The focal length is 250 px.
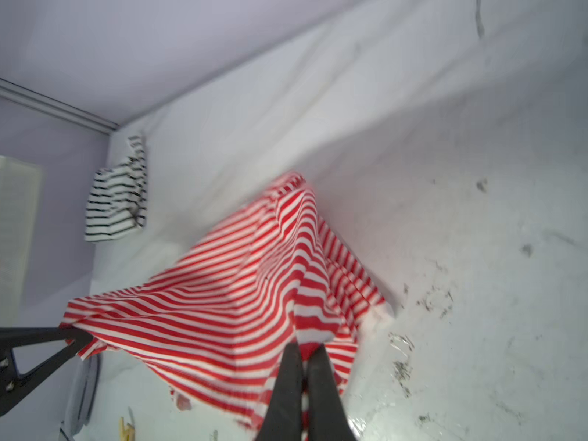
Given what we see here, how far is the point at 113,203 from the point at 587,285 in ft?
2.32

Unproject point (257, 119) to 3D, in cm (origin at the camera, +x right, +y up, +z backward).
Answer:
(-5.3, 14.1, -36.9)

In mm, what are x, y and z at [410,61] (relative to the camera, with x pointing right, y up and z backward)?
(121, 154, -249)

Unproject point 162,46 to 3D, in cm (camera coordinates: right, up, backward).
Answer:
(-22.3, 27.8, -42.3)

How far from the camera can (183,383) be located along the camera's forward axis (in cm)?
26.2

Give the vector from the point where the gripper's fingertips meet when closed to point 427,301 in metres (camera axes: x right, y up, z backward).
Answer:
(0.117, -0.020, -0.123)

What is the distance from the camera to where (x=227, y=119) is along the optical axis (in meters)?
0.41

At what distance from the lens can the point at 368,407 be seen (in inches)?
9.38

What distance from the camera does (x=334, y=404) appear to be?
2.58 inches

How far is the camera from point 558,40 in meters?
0.18

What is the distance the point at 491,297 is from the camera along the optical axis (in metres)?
0.19

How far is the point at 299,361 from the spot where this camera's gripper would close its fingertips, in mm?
14

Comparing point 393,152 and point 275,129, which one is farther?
point 275,129

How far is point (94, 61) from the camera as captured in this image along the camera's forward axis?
470 mm

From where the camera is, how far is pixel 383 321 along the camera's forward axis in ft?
0.78

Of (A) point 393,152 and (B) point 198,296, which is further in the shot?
(B) point 198,296

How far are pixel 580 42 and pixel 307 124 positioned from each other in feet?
0.80

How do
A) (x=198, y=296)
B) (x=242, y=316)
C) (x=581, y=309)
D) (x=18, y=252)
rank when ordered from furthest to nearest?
(x=18, y=252) > (x=198, y=296) > (x=242, y=316) > (x=581, y=309)

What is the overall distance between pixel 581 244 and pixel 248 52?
46.9 centimetres

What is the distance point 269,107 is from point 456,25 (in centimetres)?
23.3

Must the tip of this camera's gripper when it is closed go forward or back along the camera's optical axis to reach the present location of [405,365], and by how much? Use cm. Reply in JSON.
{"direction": "forward", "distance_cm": 12.8}

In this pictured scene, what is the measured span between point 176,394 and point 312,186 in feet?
1.22

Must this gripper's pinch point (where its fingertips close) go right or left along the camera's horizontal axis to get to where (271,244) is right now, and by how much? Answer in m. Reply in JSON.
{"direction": "left", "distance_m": 0.029}

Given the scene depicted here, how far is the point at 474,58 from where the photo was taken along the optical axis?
0.708 ft

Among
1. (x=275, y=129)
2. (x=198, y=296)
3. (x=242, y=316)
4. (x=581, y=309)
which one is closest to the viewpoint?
(x=581, y=309)

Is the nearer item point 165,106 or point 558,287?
point 558,287

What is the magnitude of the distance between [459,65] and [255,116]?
0.854 ft
